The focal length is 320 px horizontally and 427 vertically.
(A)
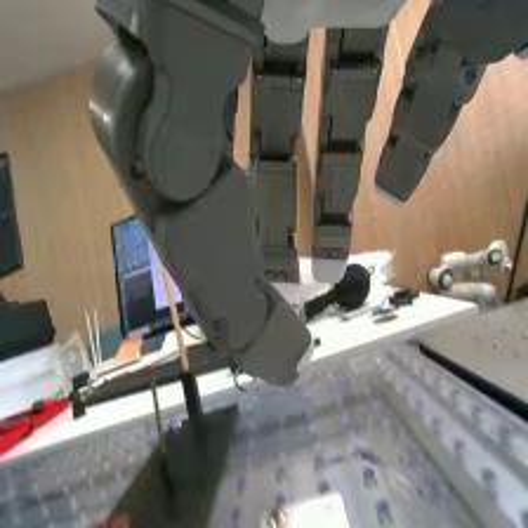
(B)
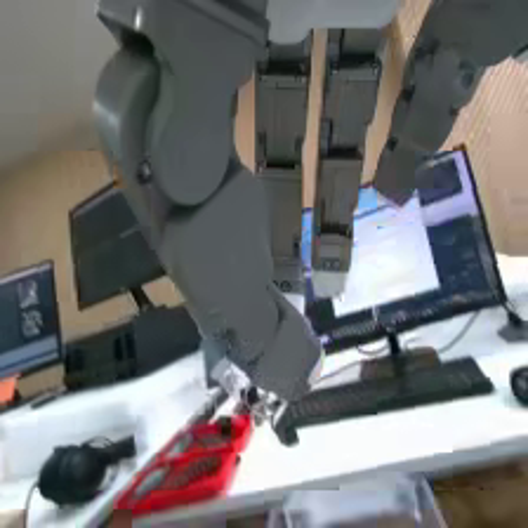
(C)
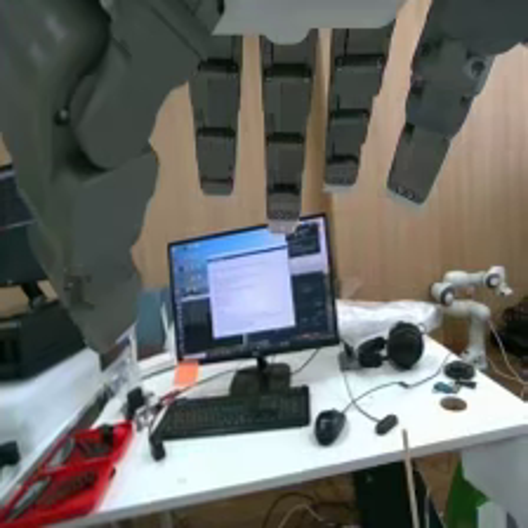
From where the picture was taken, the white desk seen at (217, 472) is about 0.74 meters away.
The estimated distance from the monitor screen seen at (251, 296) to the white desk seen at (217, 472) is 0.44 meters.
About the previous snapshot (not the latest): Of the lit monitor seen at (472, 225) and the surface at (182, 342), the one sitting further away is the surface at (182, 342).
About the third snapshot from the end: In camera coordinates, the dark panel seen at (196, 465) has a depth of 0.23 meters.
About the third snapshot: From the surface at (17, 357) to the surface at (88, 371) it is 0.26 meters.
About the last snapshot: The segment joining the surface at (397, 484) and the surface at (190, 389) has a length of 0.72 meters.
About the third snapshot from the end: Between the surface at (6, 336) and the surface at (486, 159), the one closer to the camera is the surface at (6, 336).
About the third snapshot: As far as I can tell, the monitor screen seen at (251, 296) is 1.07 meters from the camera.
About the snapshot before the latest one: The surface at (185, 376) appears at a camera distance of 1.09 meters.
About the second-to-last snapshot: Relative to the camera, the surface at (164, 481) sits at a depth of 0.63 meters.
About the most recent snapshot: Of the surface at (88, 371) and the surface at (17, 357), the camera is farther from the surface at (88, 371).
